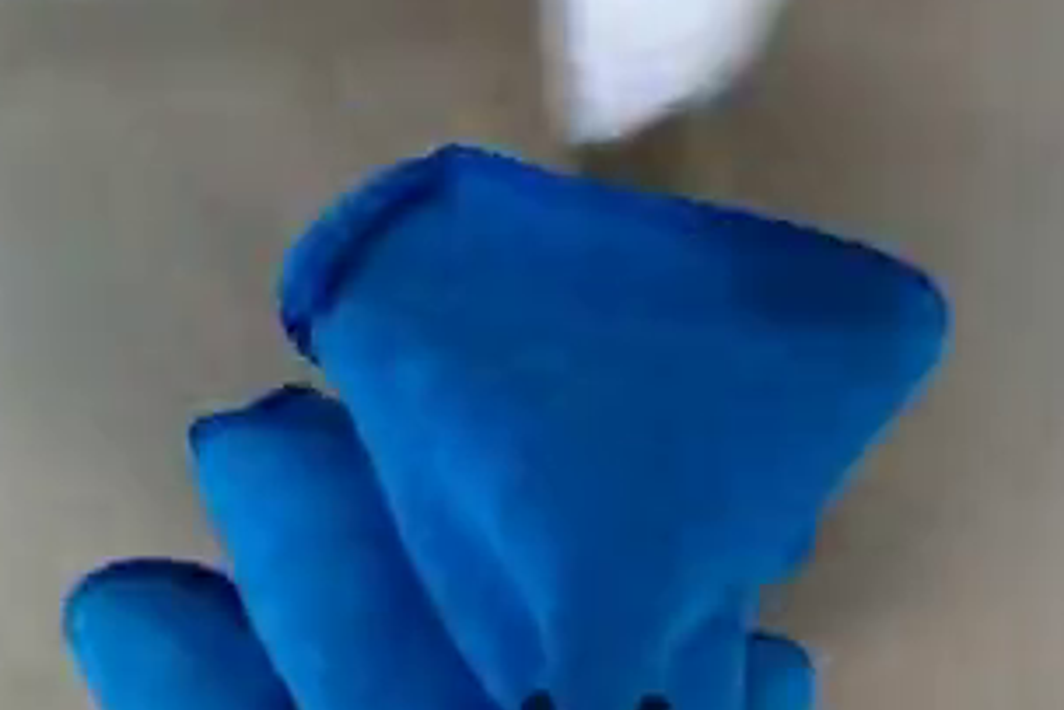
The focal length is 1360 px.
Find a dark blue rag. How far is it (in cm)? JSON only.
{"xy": [600, 417], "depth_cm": 16.8}
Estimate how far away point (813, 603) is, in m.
0.310
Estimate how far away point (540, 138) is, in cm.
28.8
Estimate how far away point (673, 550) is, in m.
0.159
